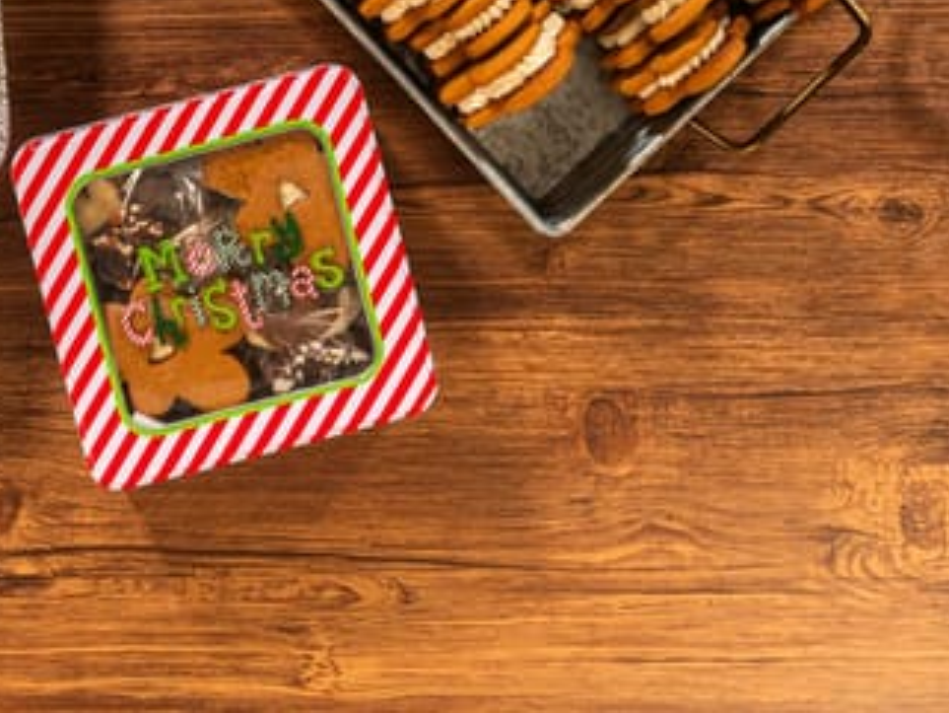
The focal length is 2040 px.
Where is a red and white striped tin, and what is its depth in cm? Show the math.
Position in the image: (217, 267)
Edge pixels: (51, 134), (400, 418)
Apparent size = sqrt((400 - 51)^2 + (418 - 134)^2) = 450 px
Physical size: about 21.9 cm
Distance = focal length * physical size / apparent size = 2040 * 21.9 / 450 = 99.3 cm
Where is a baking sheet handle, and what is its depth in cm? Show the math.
Position in the image: (805, 90)
Edge pixels: (722, 149), (867, 22)
Apparent size = sqrt((867 - 722)^2 + (149 - 22)^2) = 193 px
Physical size: about 9.1 cm
Distance = focal length * physical size / apparent size = 2040 * 9.1 / 193 = 96.2 cm
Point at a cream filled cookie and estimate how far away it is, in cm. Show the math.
Position in the image: (515, 72)
Edge pixels: (456, 110), (580, 31)
Apparent size = sqrt((580 - 456)^2 + (110 - 31)^2) = 147 px
Physical size: about 6.7 cm
Distance = focal length * physical size / apparent size = 2040 * 6.7 / 147 = 93.0 cm
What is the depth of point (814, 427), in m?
1.035
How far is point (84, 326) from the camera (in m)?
0.989
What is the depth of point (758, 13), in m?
0.947
